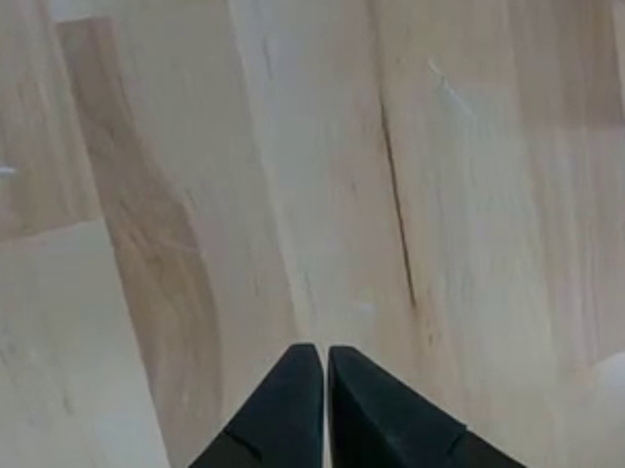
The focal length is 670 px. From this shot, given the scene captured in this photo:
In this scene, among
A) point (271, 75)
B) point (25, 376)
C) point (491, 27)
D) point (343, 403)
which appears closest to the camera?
point (343, 403)

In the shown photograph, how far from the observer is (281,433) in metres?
0.073

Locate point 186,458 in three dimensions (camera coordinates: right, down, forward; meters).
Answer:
(-0.034, 0.060, 0.175)

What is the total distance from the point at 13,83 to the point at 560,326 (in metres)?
0.183

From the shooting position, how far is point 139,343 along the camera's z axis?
0.167 metres

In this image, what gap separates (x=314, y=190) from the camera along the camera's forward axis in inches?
7.30

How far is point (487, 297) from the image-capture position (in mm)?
215

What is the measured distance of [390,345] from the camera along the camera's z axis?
0.656ft

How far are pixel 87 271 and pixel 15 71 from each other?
49mm

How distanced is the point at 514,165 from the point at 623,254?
2.31 inches

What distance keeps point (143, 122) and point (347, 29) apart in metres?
0.063

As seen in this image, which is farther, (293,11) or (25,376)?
(293,11)

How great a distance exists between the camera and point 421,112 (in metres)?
0.199

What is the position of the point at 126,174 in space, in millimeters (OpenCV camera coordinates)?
(-46, -15, 163)

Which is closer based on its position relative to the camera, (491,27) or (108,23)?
(108,23)

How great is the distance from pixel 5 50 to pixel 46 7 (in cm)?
1.4

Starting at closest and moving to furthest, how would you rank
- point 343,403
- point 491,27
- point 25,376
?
point 343,403 < point 25,376 < point 491,27

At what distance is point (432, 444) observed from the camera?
2.79 inches

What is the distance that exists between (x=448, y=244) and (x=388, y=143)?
0.121 ft

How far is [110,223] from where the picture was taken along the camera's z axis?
0.162 metres

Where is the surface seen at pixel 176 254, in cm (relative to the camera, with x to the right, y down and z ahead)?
(-3.5, 0.5, 17.0)

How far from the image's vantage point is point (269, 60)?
177mm

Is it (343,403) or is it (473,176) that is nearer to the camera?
(343,403)
